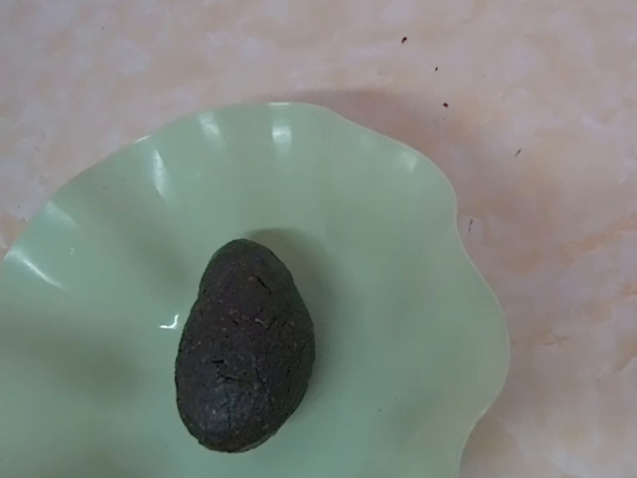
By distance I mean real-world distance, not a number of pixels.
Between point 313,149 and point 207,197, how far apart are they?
0.196 ft

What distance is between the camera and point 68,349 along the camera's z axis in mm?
303

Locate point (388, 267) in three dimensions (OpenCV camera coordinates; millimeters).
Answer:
(33, 13, 277)

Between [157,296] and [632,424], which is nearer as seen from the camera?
[632,424]

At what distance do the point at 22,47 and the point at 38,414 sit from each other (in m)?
0.27

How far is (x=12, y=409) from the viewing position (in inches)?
11.18

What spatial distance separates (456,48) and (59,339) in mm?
249

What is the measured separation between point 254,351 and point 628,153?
0.676ft

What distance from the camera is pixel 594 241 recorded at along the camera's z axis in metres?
0.27

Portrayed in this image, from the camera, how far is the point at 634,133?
0.29m

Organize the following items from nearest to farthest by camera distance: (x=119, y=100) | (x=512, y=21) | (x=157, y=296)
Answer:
(x=157, y=296) → (x=512, y=21) → (x=119, y=100)

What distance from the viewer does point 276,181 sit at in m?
0.30

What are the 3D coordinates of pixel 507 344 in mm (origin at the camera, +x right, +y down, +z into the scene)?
(70, 37, 211)

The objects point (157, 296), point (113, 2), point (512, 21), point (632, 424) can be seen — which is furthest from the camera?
point (113, 2)

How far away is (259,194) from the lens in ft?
1.01

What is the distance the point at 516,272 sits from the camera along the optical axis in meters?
0.28

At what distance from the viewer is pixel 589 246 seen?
10.79 inches

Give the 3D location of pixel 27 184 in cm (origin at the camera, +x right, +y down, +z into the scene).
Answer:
(-16.4, -2.8, 41.3)

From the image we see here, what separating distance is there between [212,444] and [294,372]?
41 millimetres

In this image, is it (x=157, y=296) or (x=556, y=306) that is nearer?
(x=556, y=306)

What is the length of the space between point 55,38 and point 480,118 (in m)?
0.30

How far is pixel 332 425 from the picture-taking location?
0.911 ft

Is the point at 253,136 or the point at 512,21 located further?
the point at 512,21
